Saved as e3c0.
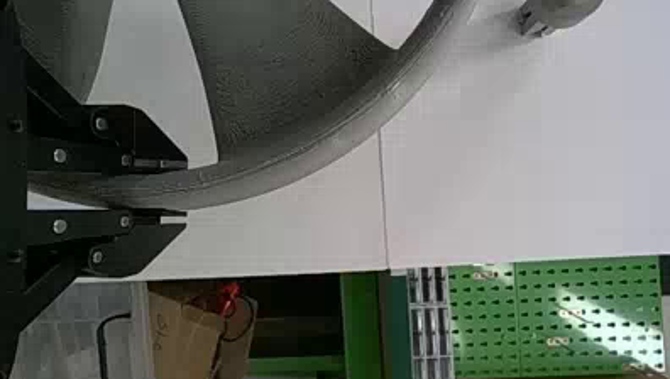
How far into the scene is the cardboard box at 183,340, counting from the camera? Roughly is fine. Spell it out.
Thirty-one inches
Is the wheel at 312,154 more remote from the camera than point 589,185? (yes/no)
No
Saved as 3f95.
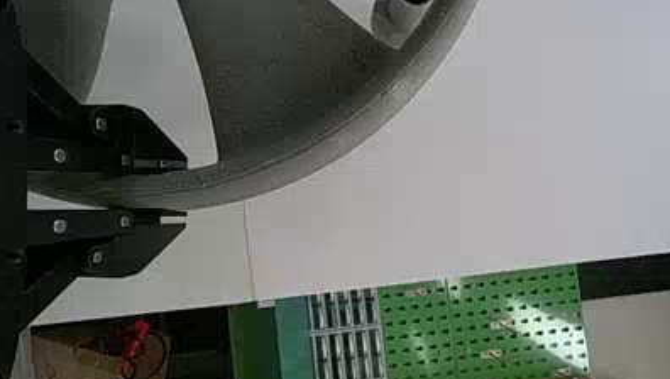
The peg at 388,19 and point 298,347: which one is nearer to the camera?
The peg at 388,19
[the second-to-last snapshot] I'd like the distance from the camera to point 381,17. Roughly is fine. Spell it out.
Eighteen inches
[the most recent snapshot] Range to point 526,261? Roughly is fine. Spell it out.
Seventeen inches
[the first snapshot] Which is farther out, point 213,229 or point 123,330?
Point 123,330
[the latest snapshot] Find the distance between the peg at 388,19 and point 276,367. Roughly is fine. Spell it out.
Sixteen inches
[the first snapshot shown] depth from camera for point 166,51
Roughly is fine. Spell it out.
Eighteen inches
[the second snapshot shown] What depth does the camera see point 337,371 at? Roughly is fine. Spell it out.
Forty-four inches
